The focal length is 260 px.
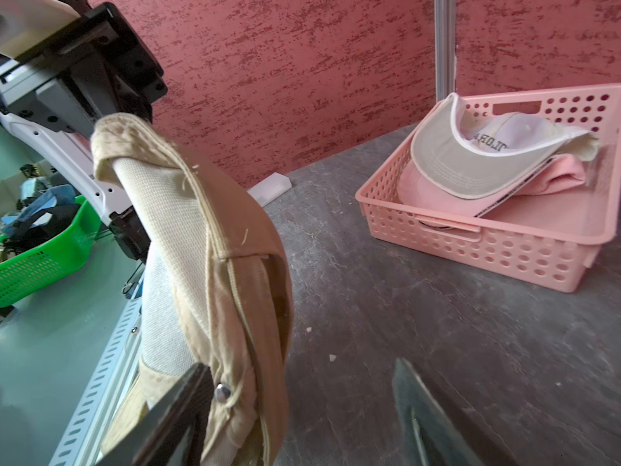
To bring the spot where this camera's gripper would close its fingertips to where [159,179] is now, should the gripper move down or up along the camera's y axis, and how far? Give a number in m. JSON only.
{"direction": "up", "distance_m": 0.072}

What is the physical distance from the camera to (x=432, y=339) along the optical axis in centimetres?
29.2

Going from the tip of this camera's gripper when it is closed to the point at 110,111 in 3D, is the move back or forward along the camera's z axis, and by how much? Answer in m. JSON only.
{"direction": "forward", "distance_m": 0.081}

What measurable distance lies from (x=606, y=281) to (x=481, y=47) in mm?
542

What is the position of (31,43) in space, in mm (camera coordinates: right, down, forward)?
(-184, -116, 161)

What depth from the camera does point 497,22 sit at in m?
0.541

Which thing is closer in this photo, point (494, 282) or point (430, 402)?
point (430, 402)

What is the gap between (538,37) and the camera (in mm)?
476

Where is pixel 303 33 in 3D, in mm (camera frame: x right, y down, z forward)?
(-17, -446, 619)

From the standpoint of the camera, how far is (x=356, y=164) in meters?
0.632

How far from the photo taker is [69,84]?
17.4 cm

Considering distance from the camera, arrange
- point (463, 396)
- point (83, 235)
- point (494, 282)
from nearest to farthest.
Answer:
point (463, 396) → point (494, 282) → point (83, 235)

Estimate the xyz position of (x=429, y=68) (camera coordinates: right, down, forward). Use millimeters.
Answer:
(321, -417, 716)

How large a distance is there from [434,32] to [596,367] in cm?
73.1

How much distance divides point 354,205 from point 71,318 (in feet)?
2.021

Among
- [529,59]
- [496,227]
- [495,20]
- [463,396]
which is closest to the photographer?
[463,396]

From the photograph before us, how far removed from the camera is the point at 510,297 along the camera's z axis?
301 millimetres

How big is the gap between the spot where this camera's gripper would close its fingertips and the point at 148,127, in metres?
0.129

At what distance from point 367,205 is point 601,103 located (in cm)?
38.2

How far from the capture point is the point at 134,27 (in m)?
0.553

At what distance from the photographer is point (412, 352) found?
28.9 centimetres

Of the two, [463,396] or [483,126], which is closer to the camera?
[463,396]

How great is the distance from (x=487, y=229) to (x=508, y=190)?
3.81 inches

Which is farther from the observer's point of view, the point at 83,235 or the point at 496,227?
the point at 83,235

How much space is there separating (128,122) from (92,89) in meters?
0.082

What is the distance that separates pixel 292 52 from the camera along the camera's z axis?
0.634 metres

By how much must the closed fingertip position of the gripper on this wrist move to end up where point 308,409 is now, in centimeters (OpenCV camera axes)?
(0.1, 12.3, 18.1)
